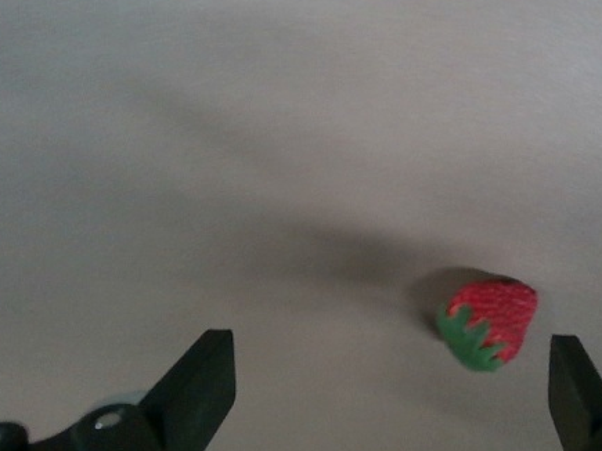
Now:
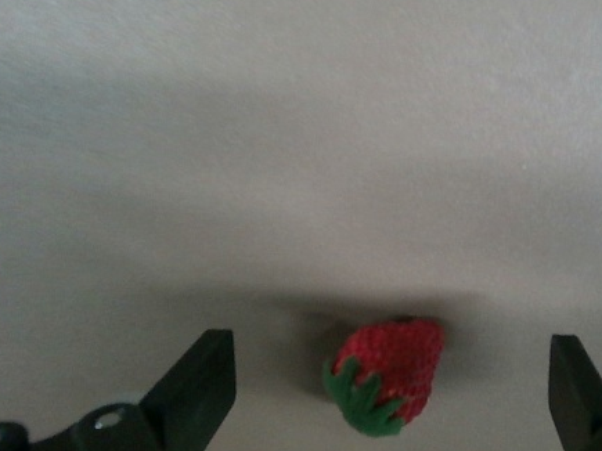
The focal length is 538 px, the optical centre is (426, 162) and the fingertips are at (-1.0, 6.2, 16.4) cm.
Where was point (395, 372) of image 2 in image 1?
[501, 322]
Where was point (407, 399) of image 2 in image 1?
[506, 344]
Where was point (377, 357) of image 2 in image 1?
[485, 308]
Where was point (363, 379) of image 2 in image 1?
[474, 323]
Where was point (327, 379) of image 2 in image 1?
[441, 319]
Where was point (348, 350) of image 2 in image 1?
[461, 299]
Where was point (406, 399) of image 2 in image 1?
[505, 344]
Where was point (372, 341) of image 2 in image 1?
[481, 294]
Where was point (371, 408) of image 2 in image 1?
[479, 348]
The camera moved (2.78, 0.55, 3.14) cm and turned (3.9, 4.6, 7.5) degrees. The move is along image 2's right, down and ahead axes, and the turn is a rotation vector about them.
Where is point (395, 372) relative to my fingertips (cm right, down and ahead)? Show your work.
Match in image 1: (501, 322)
Lens distortion: small
With the camera's turn undone = (501, 322) rotated by (-3.9, -4.6, -7.5) degrees = (481, 352)
Disparity in x = 481 - 395 = 86 px
Pixels from centre = 481 - 426 = 55 px
Depth = (focal length × move right - pixels from centre × move ahead) / disparity = (538 × 2.78 - 55 × 3.14) / 86 = (1495.64 - 172.7) / 86 = 1322.94 / 86 = 15.4 cm
Right of the camera = (x - centre x) × depth / focal length = (395 - 426) × 15.4 / 538 = -0.9 cm
Down from the camera = (y - centre y) × depth / focal length = (372 - 162) × 15.4 / 538 = 6.0 cm
From the fingertips = (right, down, depth) - fingertips = (-0.9, 6.0, 15.4) - (-1.0, 6.2, 16.4) = (0.1, -0.2, -1.0) cm
Would closing now pinch that exact spot? yes
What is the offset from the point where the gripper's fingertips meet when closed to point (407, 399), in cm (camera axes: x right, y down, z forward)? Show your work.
Match in image 1: (506, 344)
Lens distortion: small
With the camera's turn undone = (506, 344) rotated by (-3.9, -4.6, -7.5) degrees = (490, 374)
Disparity in x = 490 - 407 = 83 px
Pixels from centre = 490 - 426 = 64 px
Depth = (focal length × move right - pixels from centre × move ahead) / disparity = (538 × 2.78 - 64 × 3.14) / 83 = (1495.64 - 200.96) / 83 = 1294.68 / 83 = 15.6 cm
Right of the camera = (x - centre x) × depth / focal length = (407 - 426) × 15.6 / 538 = -0.6 cm
Down from the camera = (y - centre y) × depth / focal length = (399 - 162) × 15.6 / 538 = 6.9 cm
From the fingertips = (right, down, depth) - fingertips = (-0.6, 6.9, 15.6) - (-1.0, 6.2, 16.4) = (0.4, 0.7, -0.8) cm
Would closing now pinch that exact spot? yes
